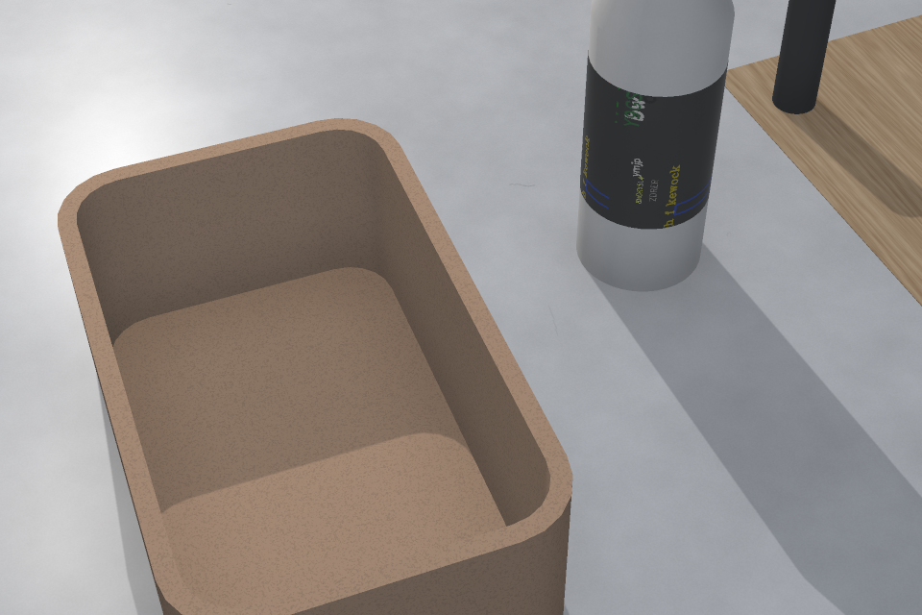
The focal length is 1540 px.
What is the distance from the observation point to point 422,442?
656 mm

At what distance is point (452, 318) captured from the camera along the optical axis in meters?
0.620

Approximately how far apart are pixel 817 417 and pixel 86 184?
12.94 inches

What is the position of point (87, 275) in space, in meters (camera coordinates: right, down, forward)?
(-0.148, -0.013, 0.609)

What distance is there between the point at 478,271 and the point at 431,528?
0.154 metres

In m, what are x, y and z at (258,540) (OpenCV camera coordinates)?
(-0.082, 0.094, 0.621)

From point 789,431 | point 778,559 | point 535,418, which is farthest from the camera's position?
point 789,431

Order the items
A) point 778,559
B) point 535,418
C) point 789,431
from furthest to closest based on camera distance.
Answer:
point 789,431
point 778,559
point 535,418

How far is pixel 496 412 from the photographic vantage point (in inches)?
23.34

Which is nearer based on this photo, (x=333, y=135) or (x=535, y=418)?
(x=535, y=418)

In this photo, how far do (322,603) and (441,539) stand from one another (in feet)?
0.411

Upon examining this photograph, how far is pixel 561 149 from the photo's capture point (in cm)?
79.5

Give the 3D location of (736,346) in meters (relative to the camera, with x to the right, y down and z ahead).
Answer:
(0.125, 0.018, 0.697)

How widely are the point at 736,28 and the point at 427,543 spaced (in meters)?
0.392

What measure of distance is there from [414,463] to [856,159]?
0.974 ft

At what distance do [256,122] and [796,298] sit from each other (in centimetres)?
29.6

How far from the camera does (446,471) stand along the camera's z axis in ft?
2.117

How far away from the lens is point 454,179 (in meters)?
0.779

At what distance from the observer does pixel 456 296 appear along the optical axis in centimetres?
60.4

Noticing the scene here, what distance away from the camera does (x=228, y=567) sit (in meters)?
0.612

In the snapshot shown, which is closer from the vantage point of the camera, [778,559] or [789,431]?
[778,559]

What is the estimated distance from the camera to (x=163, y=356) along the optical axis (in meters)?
0.692

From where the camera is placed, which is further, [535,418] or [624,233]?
[624,233]
